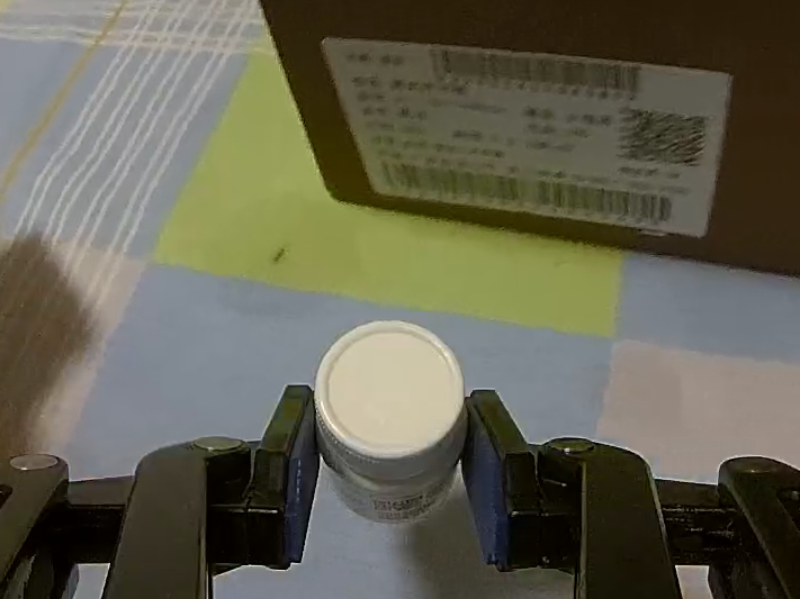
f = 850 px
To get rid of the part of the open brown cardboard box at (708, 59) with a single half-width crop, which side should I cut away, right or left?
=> Right.
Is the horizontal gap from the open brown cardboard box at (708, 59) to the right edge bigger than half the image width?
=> No.
